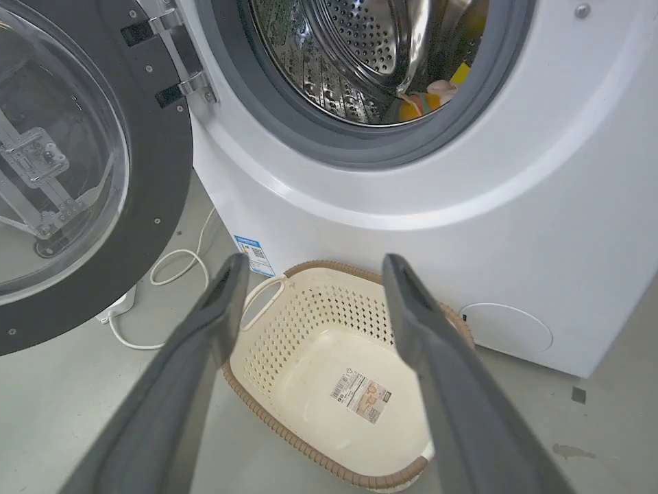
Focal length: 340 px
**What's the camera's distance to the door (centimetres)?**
I'd say 42.3 cm.

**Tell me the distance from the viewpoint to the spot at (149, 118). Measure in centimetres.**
Its depth is about 39.5 cm.

